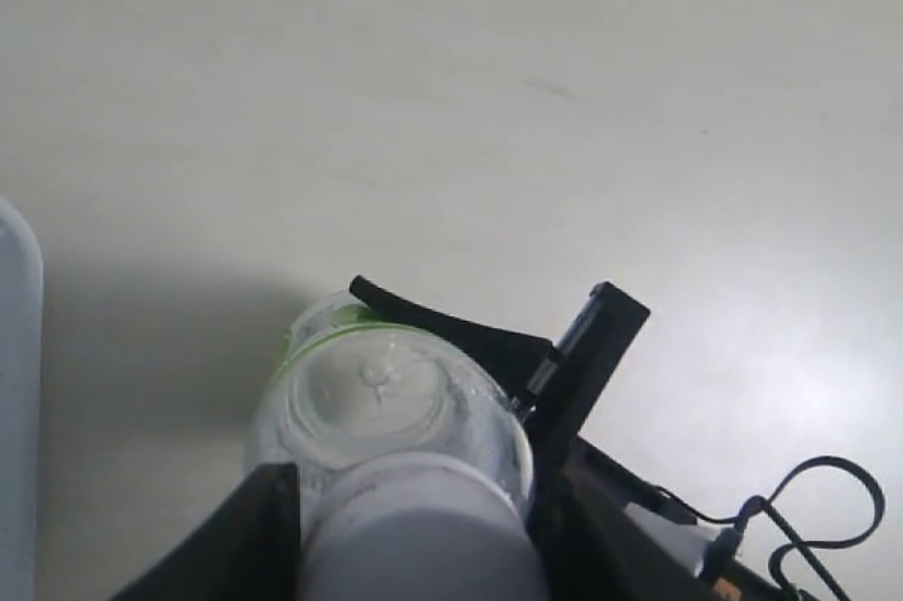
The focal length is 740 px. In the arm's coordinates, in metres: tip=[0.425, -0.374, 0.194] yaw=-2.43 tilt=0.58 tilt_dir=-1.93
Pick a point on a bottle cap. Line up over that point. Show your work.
Bottle cap: at (420, 585)
Going straight down, the gripper lands at: (168, 365)
Gap right in the image ~ -0.015 m (measured parallel to the ground, though from here the point appears right of the landing spot)
Gap up in the image ~ 0.001 m
Image right, in the arm's axes = (cos(yaw), sin(yaw)) = (cos(-2.43), sin(-2.43)) = (-0.757, -0.653)
Image up, in the arm's axes = (-sin(yaw), cos(yaw)) = (0.653, -0.757)
Move = gap right * image right + gap up * image up = -0.015 * (-0.757, -0.653) + 0.001 * (0.653, -0.757) = (0.012, 0.009) m
Target = tip + move = (0.425, -0.374) + (0.012, 0.009) = (0.437, -0.365) m
Length of the move = sqrt(0.012**2 + 0.009**2) = 0.015 m
Lined up already (within 0.02 m)? 0.015 < 0.02, so yes
